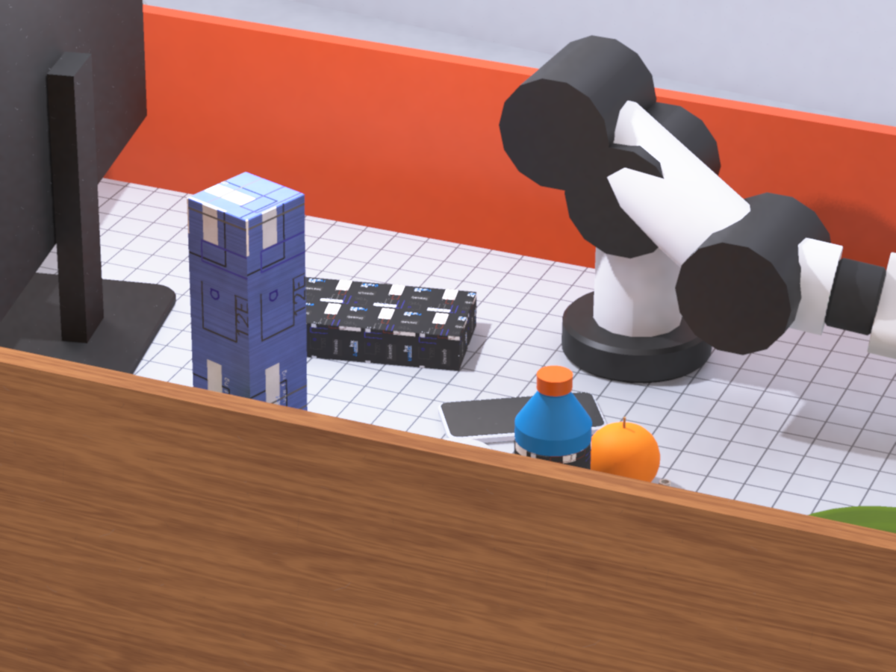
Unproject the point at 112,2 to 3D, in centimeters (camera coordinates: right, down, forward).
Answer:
(-32.3, -32.0, 294.0)

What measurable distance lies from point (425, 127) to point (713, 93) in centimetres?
258.5

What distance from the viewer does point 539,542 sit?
6.658 ft

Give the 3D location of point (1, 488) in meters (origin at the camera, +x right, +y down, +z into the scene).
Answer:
(-0.319, 0.109, 2.191)

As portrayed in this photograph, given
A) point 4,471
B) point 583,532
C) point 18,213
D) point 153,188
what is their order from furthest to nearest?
point 153,188
point 18,213
point 4,471
point 583,532

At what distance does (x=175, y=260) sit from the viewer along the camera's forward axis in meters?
3.051

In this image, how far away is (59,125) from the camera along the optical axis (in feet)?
9.091

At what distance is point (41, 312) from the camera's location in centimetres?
292.5

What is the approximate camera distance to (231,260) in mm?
2642

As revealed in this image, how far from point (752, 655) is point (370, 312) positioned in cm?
94.0

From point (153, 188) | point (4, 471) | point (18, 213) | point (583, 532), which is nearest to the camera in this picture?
point (583, 532)

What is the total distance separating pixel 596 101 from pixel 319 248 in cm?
45.0

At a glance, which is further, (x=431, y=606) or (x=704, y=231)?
(x=704, y=231)

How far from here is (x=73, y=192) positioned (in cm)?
279.9

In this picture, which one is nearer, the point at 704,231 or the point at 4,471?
the point at 4,471

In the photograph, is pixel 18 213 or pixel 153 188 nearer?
pixel 18 213

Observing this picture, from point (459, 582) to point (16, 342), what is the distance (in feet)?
3.004

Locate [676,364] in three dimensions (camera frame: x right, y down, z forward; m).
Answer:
(0.211, 0.027, 2.825)

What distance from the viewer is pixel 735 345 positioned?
8.877ft

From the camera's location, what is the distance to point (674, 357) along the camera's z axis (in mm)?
2821

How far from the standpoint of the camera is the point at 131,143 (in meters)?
3.302

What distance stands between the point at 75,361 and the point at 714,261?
23.88 inches
